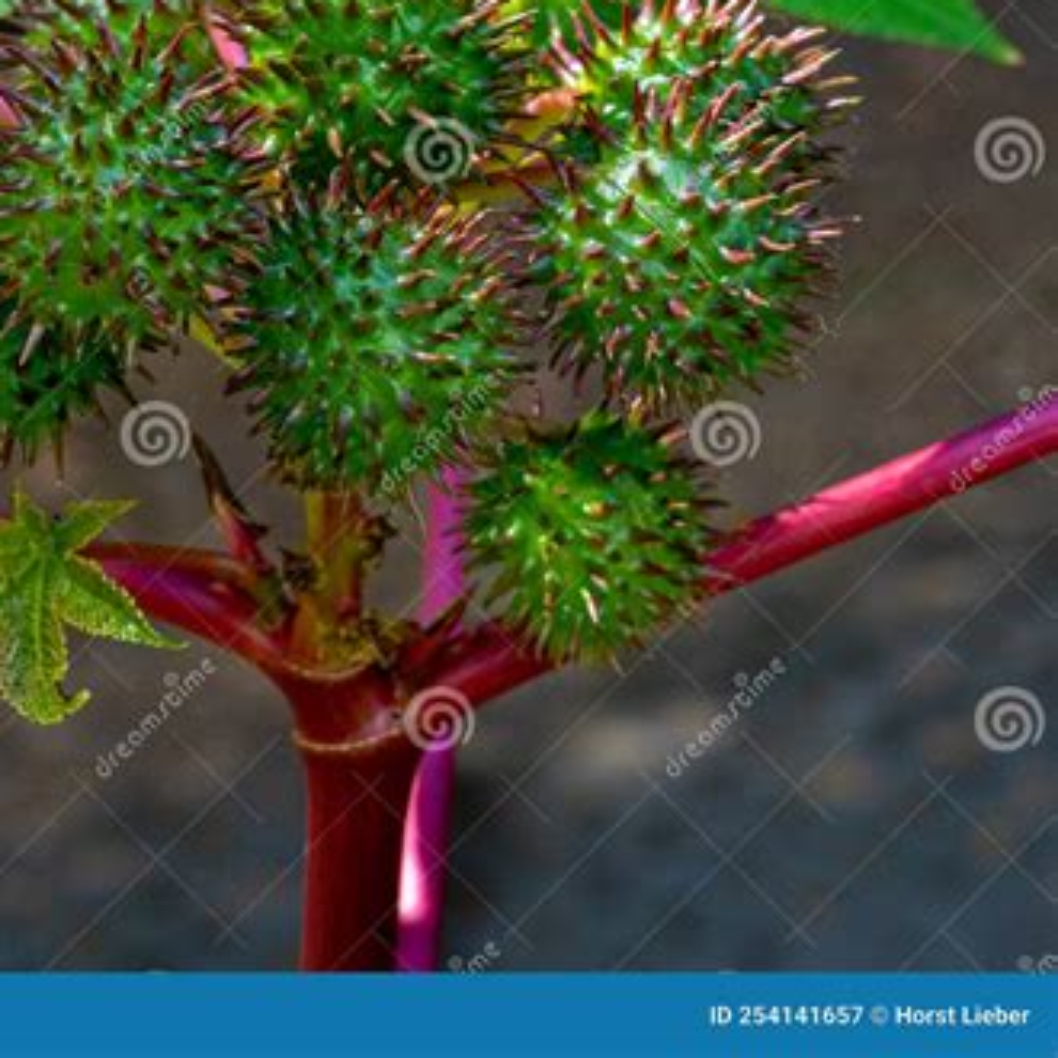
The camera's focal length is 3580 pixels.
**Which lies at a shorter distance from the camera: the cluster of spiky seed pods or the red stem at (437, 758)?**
the cluster of spiky seed pods

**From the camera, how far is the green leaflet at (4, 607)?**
about 11.4 inches

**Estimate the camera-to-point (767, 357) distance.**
about 11.6 inches

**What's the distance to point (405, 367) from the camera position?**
about 11.2 inches

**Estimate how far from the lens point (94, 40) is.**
about 11.5 inches

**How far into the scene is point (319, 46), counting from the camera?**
about 11.4 inches

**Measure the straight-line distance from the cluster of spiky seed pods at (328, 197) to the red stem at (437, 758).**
about 3.3 inches

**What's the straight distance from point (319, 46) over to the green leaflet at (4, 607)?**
about 2.0 inches

